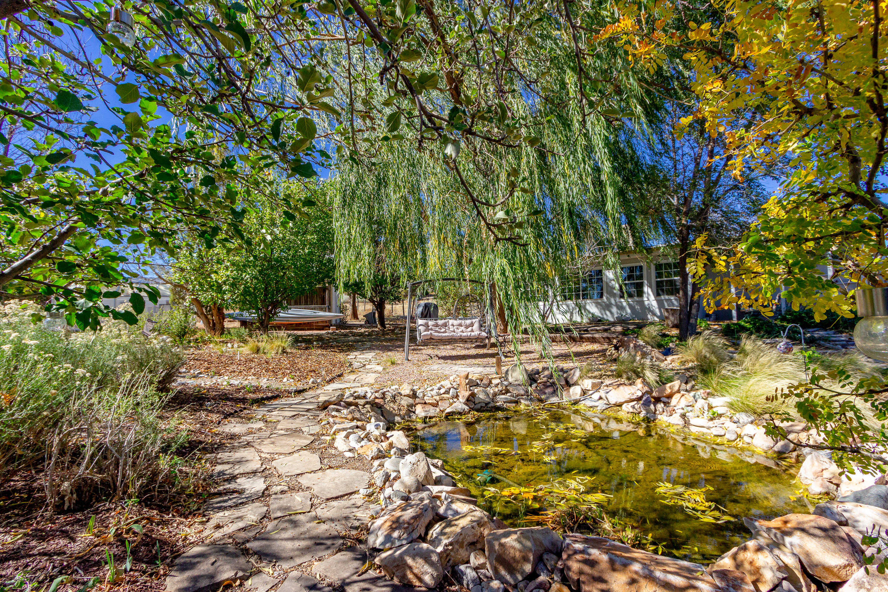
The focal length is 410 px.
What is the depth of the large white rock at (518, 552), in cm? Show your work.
Edge pixels: (484, 551), (561, 551)
Physical size: about 32.4 cm
Size in pixels = 561 - 484 = 77 px
Distance = focal length * physical size / size in pixels = 410 * 32.4 / 77 = 172.5 cm
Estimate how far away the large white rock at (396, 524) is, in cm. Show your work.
Edge pixels: (368, 533), (433, 515)
Physical size: about 30.2 cm
Size in pixels = sqrt((433 - 368)^2 + (533 - 515)^2) = 67 px
Distance = focal length * physical size / size in pixels = 410 * 30.2 / 67 = 184.8 cm
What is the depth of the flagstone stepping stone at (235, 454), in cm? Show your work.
Edge pixels: (216, 457), (257, 453)
Physical size: about 26.6 cm
Size in pixels = sqrt((257 - 216)^2 + (457 - 453)^2) = 41 px
Distance = focal length * physical size / size in pixels = 410 * 26.6 / 41 = 266.0 cm
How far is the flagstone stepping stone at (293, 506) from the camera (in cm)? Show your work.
Edge pixels: (269, 506), (311, 502)
Physical size: about 21.0 cm
Size in pixels = sqrt((311 - 269)^2 + (506 - 502)^2) = 42 px
Distance = focal length * physical size / size in pixels = 410 * 21.0 / 42 = 205.0 cm
